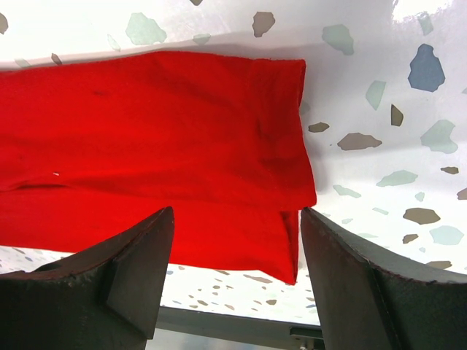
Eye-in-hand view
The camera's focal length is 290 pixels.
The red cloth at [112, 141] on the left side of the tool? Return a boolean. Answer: true
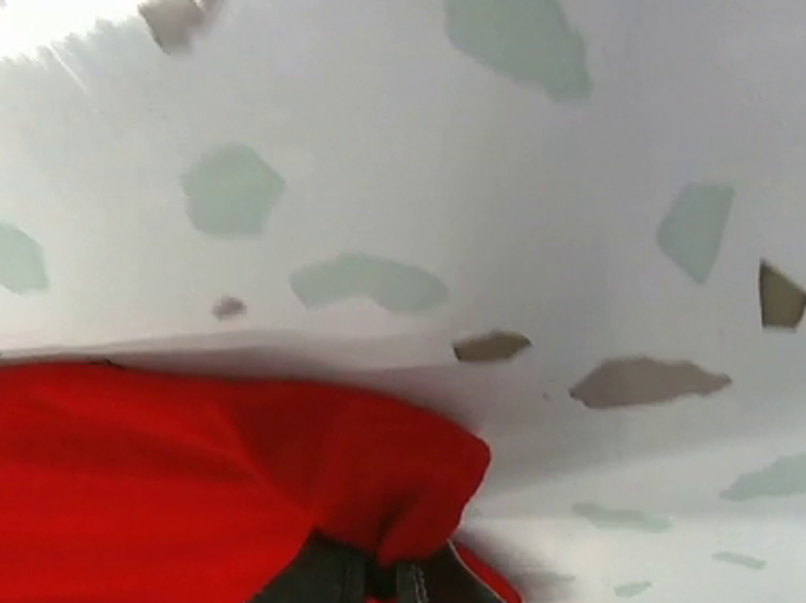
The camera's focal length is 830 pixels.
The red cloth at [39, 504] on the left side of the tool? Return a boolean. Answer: true
